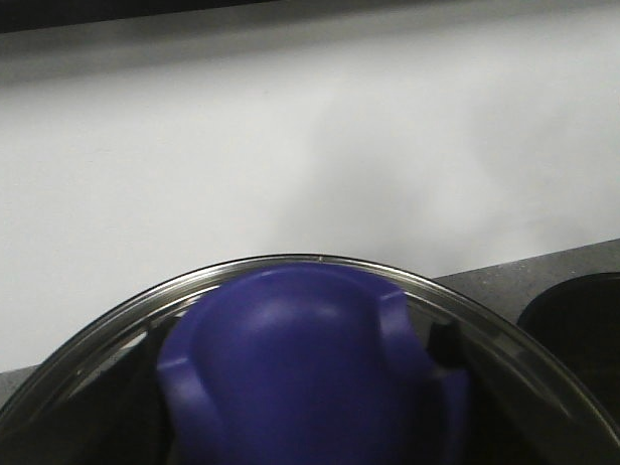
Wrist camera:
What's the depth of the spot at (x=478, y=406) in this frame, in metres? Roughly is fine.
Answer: approximately 0.09 metres
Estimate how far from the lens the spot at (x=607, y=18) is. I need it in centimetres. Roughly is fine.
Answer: approximately 41 centimetres
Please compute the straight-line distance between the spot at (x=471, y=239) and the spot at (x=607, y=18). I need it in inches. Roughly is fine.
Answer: approximately 9 inches
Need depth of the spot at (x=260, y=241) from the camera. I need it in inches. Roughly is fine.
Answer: approximately 18 inches
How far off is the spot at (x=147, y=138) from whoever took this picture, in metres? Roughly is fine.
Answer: approximately 0.38 metres
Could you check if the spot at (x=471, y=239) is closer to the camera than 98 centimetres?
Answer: yes
